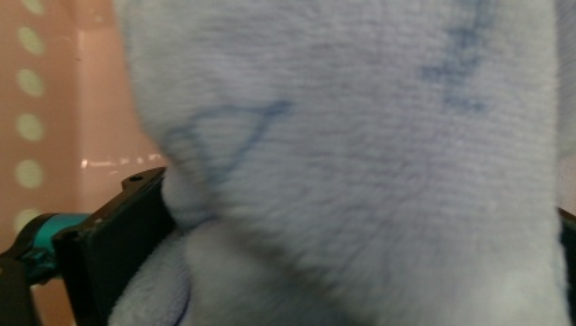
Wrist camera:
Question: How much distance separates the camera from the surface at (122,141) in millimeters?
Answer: About 119 mm from the camera.

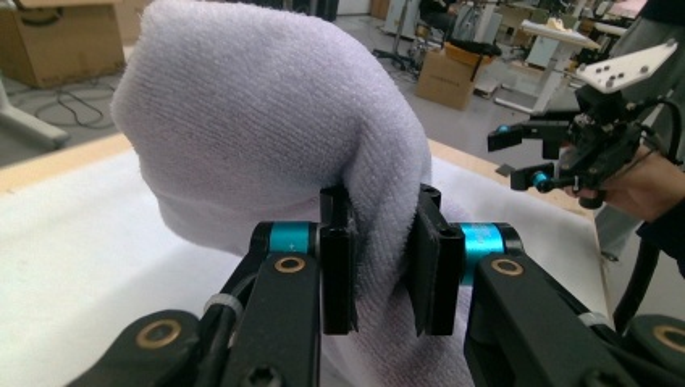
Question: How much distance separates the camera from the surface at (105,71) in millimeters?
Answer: About 2050 mm from the camera.

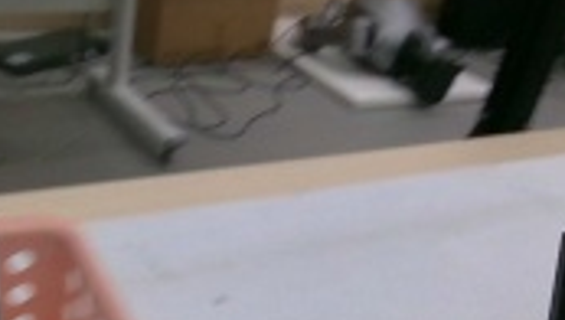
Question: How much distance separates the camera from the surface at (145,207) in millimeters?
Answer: About 473 mm from the camera.

